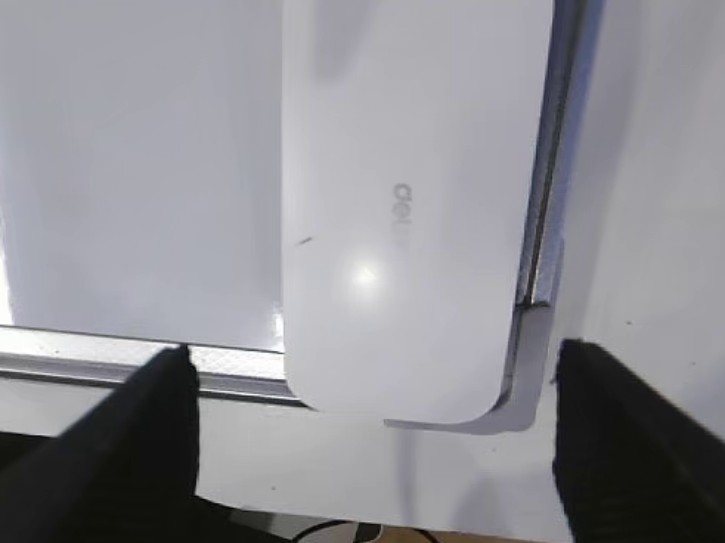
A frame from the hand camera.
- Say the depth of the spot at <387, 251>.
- roughly 18.8cm
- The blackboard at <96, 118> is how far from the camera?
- roughly 21.8cm
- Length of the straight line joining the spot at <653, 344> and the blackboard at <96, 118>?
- roughly 18.8cm
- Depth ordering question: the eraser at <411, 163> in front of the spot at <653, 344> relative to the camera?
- yes
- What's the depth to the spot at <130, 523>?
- roughly 9.6cm
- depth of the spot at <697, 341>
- roughly 23.4cm
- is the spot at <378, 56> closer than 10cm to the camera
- no
